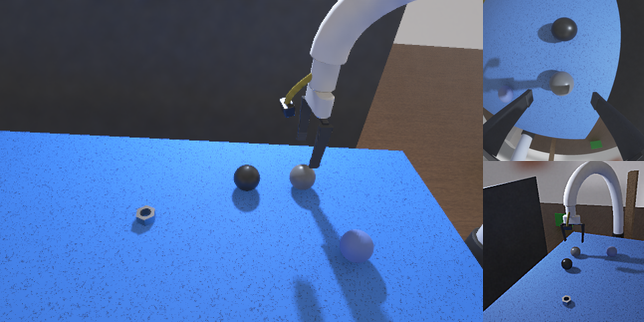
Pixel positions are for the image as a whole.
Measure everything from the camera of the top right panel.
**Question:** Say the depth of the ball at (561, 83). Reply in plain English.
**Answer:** Close to 16.0 cm.

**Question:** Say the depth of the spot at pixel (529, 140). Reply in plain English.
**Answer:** Close to 29.2 cm.

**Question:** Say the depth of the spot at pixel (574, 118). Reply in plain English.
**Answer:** Close to 27.2 cm.

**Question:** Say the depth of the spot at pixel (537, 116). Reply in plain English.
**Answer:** Close to 27.9 cm.

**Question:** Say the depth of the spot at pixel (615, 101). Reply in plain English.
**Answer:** Close to 53.5 cm.

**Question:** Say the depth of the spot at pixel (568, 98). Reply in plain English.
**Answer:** Close to 24.4 cm.

